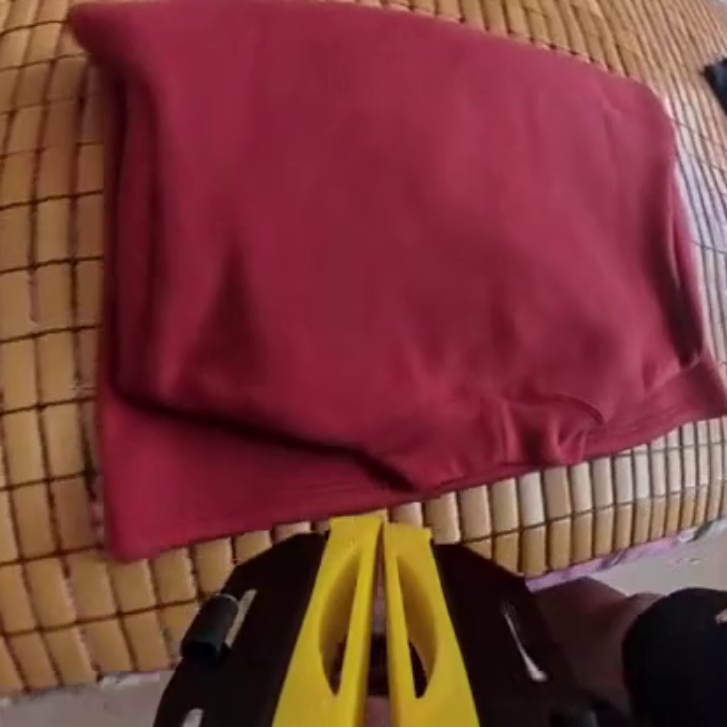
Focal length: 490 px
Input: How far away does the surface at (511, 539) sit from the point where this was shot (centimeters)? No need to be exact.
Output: It's 32 centimeters away.
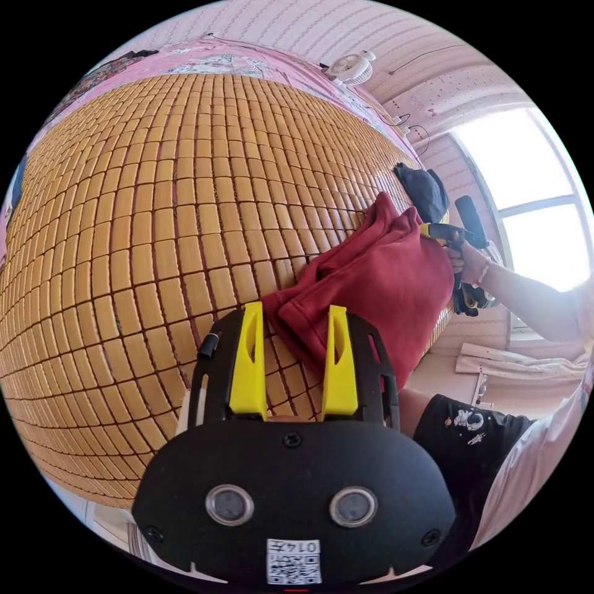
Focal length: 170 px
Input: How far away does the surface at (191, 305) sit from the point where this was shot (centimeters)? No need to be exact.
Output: It's 15 centimeters away.
